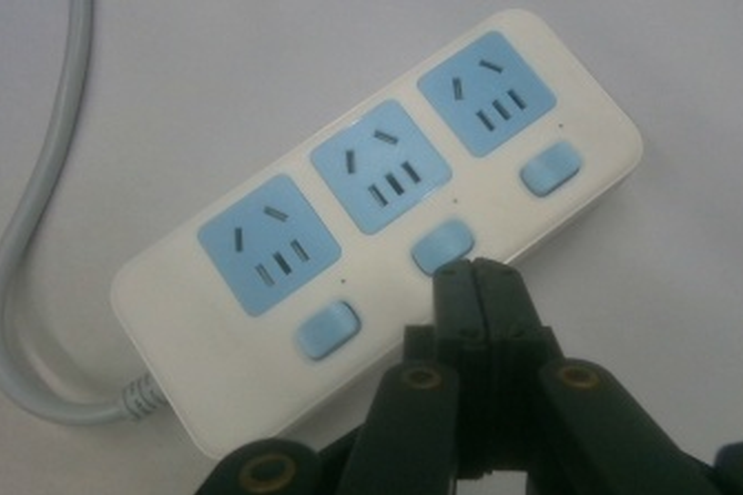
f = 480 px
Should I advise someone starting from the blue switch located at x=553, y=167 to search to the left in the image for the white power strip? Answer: Yes.
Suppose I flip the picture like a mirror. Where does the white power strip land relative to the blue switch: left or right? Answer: Right.
